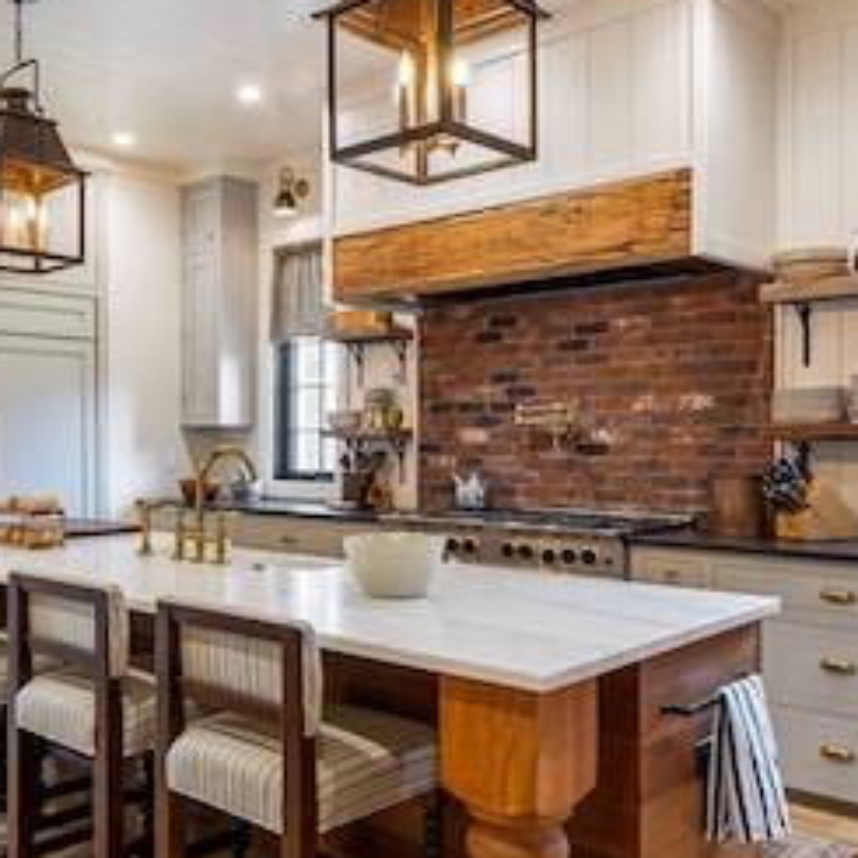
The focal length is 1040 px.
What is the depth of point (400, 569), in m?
2.340
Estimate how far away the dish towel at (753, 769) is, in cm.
209.4
